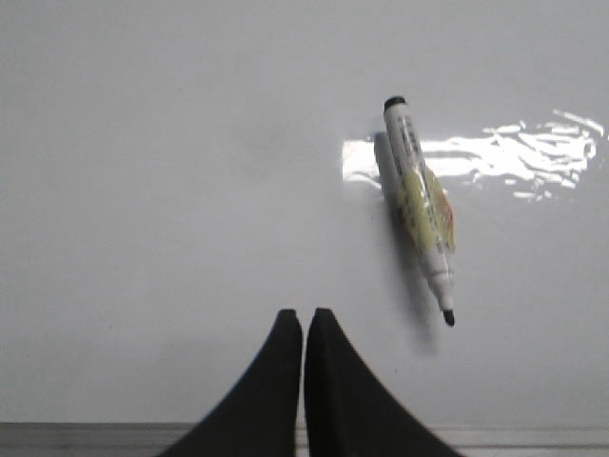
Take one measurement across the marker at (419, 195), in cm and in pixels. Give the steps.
True size ≈ 10.9 cm
Endpoints: (384, 105), (453, 283)
Apparent size = √((453 - 384)² + (283 - 105)²) = 191 px
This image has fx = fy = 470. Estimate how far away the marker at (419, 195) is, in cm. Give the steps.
Distance from the camera = focal length · true size / apparent size = 470 · 10.9 / 191 = 26.8 cm
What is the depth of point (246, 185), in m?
0.282
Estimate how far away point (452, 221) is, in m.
0.264
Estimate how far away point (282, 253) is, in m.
0.266
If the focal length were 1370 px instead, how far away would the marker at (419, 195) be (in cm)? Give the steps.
Distance from the camera = focal length · true size / apparent size = 1370 · 10.9 / 191 = 78.2 cm
